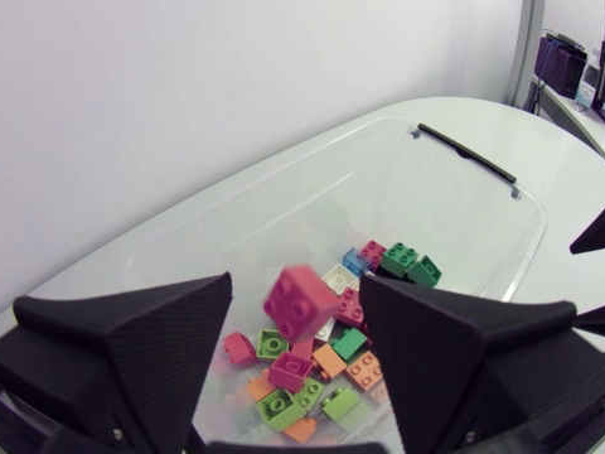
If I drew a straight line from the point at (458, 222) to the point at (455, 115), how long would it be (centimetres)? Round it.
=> Roughly 49cm
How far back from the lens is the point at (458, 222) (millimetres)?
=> Roughly 250mm
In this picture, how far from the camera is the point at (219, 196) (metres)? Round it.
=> Roughly 0.47m
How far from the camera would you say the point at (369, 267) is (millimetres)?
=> Roughly 331mm
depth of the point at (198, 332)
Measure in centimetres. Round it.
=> Roughly 7cm
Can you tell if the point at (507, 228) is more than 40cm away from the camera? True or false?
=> False
